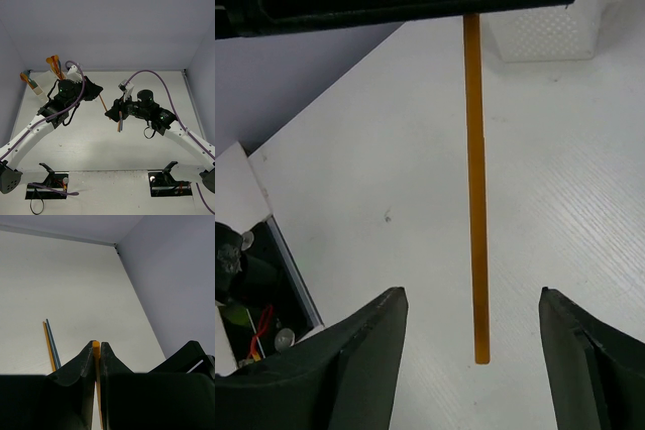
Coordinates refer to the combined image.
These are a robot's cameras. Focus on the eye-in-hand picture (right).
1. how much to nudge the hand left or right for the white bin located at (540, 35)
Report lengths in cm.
8.0 centimeters to the right
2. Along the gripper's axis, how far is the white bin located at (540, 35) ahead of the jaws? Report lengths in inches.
16.3 inches
